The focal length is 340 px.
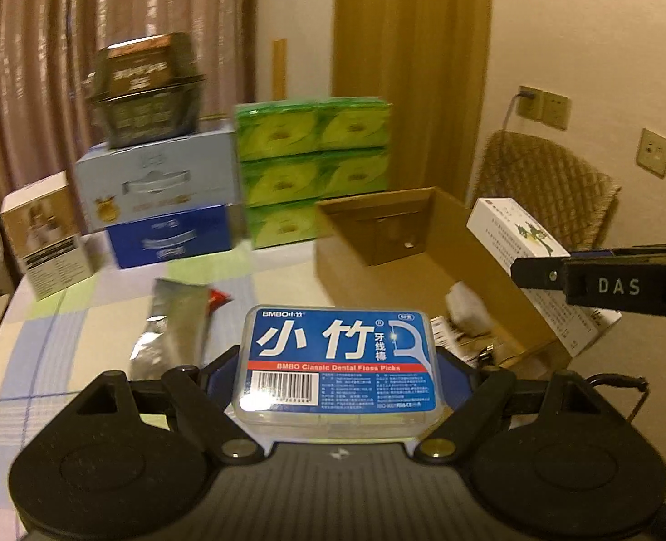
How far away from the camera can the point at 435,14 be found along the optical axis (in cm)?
67.3

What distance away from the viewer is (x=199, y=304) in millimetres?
437

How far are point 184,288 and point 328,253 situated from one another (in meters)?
0.203

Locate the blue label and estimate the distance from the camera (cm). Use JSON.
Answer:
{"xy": [340, 358], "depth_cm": 13.0}

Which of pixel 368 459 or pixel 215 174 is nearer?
pixel 368 459

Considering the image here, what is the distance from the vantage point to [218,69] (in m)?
1.212

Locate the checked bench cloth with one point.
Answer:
(47,338)

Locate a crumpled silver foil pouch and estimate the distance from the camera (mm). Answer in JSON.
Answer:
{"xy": [174, 329], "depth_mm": 378}

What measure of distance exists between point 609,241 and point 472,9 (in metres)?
0.738

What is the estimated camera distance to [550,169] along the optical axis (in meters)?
0.695

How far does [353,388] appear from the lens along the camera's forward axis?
12.2 centimetres

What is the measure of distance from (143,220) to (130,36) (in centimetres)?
115.9

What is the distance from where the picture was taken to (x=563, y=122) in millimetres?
660

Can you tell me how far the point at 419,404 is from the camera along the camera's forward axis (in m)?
0.118

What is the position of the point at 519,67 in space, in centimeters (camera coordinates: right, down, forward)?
(52.3, -57.2, 71.9)

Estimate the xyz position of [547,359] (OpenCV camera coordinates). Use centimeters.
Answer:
(21.0, 8.8, 27.5)

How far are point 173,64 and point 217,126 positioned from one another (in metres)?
0.145

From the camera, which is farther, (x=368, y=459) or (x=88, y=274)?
(x=88, y=274)

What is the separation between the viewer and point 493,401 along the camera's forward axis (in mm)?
76

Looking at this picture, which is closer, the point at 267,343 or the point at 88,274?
the point at 267,343
